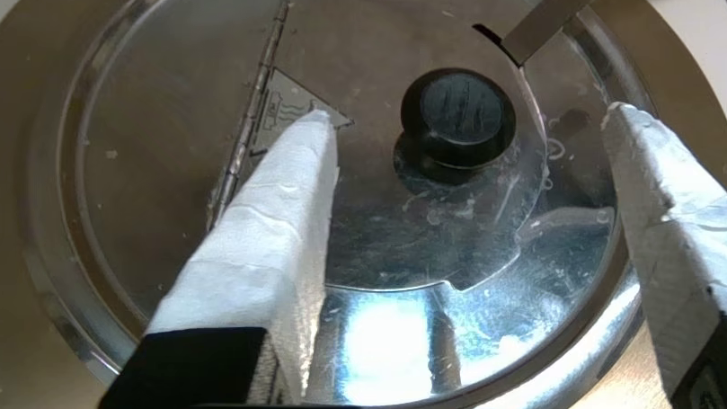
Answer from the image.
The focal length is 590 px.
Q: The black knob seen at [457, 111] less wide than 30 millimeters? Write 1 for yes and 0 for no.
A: 0
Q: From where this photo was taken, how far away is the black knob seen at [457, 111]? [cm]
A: Looks like 21.7 centimeters.
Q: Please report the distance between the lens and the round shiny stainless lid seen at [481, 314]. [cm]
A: 20.1 centimeters from the camera.
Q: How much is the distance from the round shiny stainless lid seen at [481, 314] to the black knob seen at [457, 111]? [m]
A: ~0.073 meters
